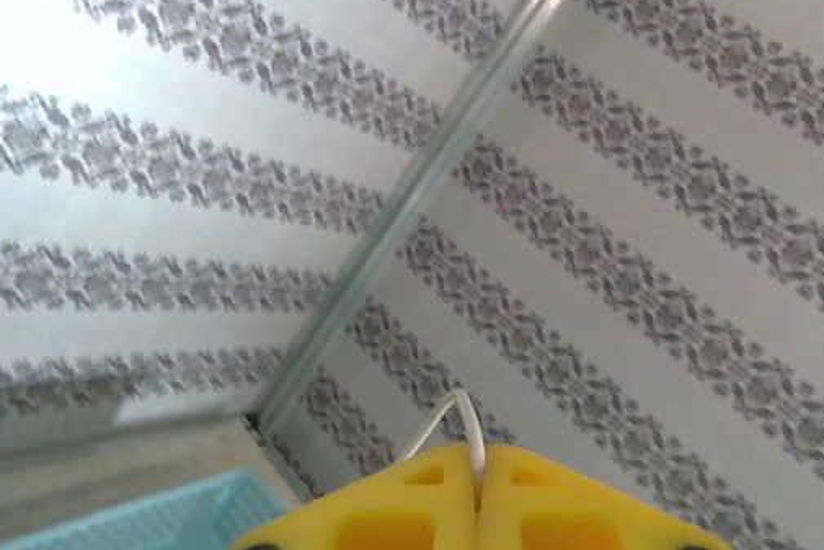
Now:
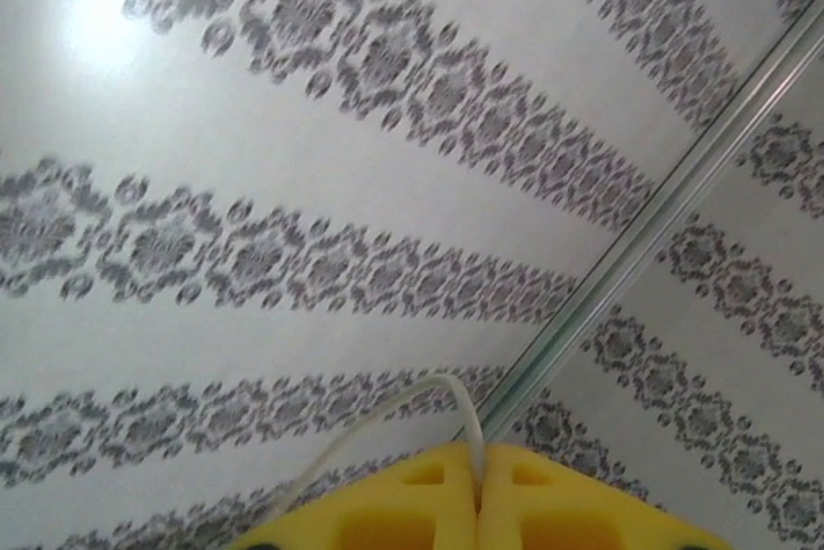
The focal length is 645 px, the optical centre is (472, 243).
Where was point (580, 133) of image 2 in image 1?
[334, 53]
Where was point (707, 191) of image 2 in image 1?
[488, 114]
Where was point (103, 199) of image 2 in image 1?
out of view
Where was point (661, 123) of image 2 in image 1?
[427, 51]
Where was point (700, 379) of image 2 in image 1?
[486, 272]
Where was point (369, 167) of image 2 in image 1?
[116, 64]
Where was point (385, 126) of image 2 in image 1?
[122, 30]
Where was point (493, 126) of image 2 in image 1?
[235, 39]
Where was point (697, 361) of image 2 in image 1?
[483, 257]
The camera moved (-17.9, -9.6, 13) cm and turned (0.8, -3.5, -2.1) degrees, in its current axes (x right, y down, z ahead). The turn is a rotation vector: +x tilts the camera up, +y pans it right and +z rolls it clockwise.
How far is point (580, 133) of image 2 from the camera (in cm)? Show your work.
Match in image 1: (334, 53)
Lens distortion: small
Without the rotation = (334, 53) rotated by (-0.8, 3.5, 2.1) degrees = (382, 61)
Shift in x = 382 - 580 = -198 px
Pixels from centre = 382 - 472 = -90 px
Depth = (focal length * move right - pixels from centre * move ahead) / shift = (645 * (-17.9) - (-90) * 13) / (-198) = (-11545.5 - (-1170)) / (-198) = -10375.5 / (-198) = 52.4 cm
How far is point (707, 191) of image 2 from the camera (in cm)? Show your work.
Match in image 1: (488, 114)
Lens distortion: small
Without the rotation = (488, 114) rotated by (-0.8, 3.5, 2.1) degrees = (532, 124)
Shift in x = 532 - 707 = -175 px
Pixels from centre = 532 - 472 = 60 px
Depth = (focal length * move right - pixels from centre * move ahead) / shift = (645 * (-17.9) - 60 * 13) / (-175) = (-11545.5 - 780) / (-175) = -12325.5 / (-175) = 70.4 cm
